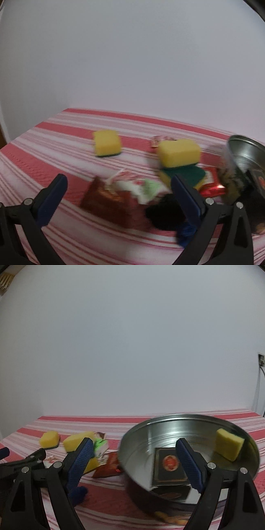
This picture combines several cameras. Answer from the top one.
Of the red foil packet @ (212, 188) and the surface at (33, 135), which one is farther from the camera?
=> The surface at (33, 135)
Give me the direct distance from the white-green packet @ (142, 186) to the dark red packet @ (110, 202).
=> ~5.6 centimeters
Quick one: the white-green packet @ (142, 186) nearer the lens than the surface at (212, 81)? (Y/N)
=> Y
need distance the red foil packet @ (212, 188) to the surface at (212, 81)
=> ~37.5 centimeters
